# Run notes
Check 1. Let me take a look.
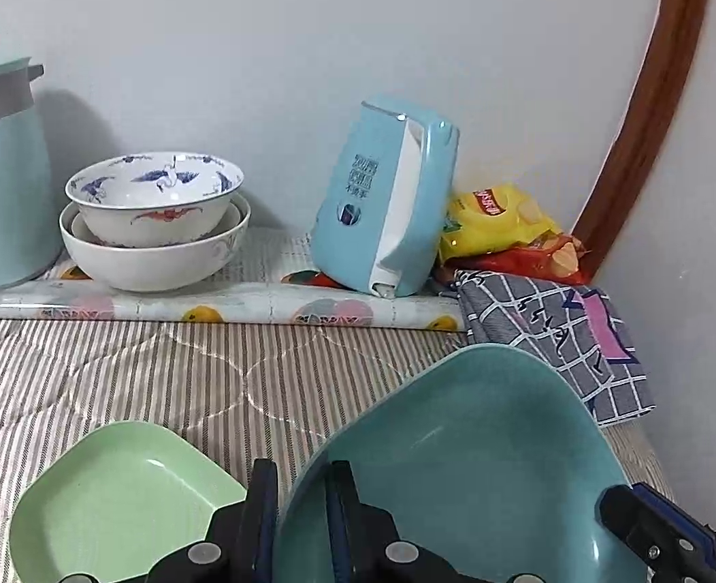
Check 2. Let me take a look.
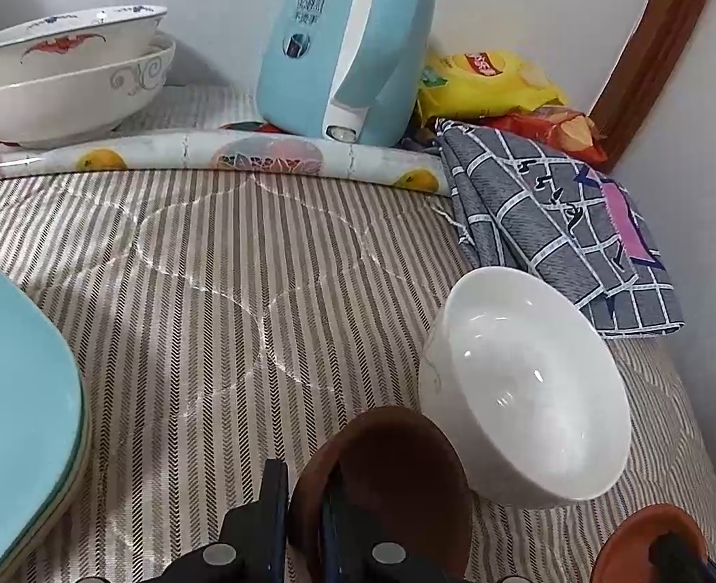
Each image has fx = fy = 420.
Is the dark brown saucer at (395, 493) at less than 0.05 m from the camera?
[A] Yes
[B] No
B
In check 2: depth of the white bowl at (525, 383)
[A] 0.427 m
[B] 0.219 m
B
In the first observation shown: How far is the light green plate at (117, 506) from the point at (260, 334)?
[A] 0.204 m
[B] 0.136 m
A
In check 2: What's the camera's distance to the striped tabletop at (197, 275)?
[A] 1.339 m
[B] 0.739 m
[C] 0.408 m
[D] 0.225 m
D
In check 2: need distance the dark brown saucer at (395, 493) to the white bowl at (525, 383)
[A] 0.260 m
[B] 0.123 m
B
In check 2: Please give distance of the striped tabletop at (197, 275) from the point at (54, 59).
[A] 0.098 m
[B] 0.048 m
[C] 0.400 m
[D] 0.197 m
D
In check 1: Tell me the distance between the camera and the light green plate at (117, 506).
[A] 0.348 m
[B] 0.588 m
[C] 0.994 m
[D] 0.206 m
D
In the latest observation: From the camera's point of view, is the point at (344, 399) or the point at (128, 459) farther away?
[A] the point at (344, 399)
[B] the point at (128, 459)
A
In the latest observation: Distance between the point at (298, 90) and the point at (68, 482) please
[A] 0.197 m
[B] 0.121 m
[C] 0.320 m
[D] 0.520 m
C
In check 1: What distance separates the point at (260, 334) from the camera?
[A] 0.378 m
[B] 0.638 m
A
